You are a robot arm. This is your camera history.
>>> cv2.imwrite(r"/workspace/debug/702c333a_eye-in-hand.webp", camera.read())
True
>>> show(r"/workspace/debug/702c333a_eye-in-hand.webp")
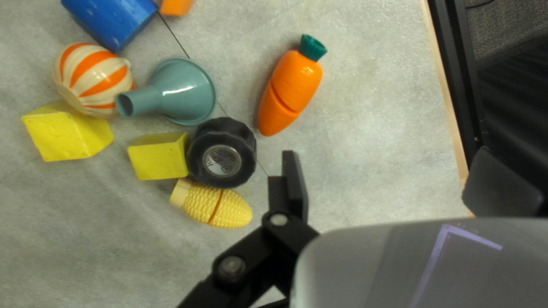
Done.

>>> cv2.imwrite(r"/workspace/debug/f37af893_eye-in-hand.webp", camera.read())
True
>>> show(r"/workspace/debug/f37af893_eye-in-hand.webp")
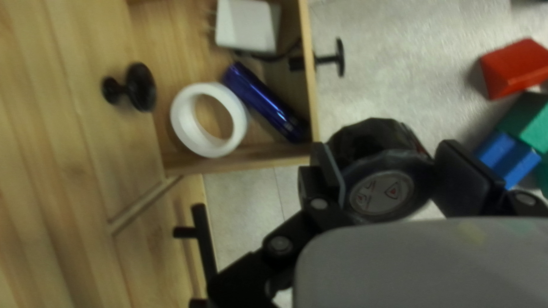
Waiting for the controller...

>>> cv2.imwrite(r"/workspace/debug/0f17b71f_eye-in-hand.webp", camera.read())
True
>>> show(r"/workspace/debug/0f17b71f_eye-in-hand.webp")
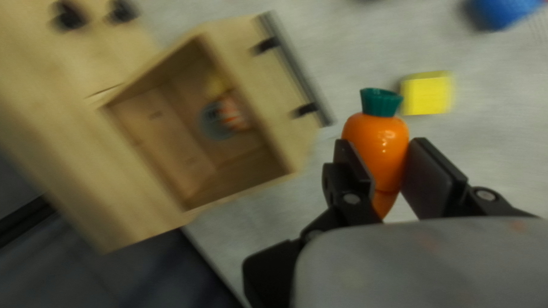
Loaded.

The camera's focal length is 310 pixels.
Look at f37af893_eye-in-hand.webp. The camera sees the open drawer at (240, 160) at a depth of 10.0 inches.
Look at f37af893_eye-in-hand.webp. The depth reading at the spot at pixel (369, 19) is 10.9 inches.
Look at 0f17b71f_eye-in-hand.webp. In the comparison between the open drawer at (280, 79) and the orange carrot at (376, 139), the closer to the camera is the orange carrot.
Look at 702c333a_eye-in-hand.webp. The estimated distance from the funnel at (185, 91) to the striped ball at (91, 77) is 2.3 inches.
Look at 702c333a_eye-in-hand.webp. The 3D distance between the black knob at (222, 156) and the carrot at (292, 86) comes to 3.1 inches.
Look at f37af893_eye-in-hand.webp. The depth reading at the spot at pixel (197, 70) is 11.4 inches.
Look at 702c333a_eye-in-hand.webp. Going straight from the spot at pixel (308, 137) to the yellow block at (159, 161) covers 4.9 inches.
